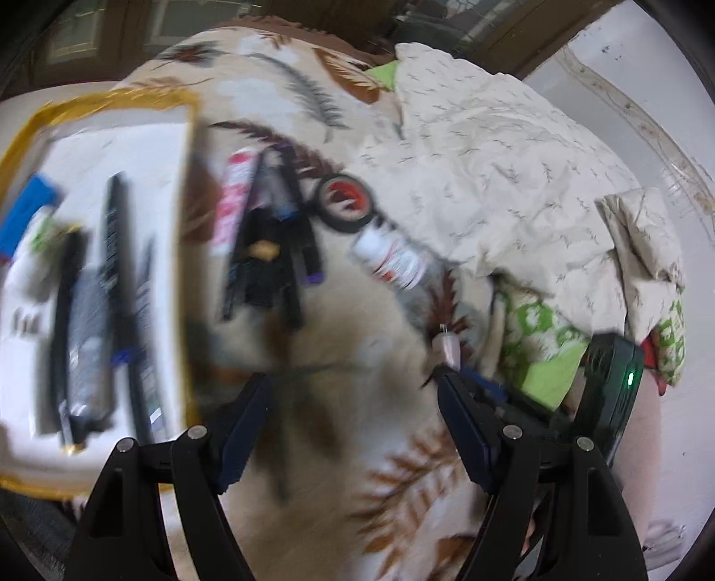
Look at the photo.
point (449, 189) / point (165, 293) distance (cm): 28.2
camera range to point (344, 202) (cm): 23.2
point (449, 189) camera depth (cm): 27.0
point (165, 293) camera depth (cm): 14.3
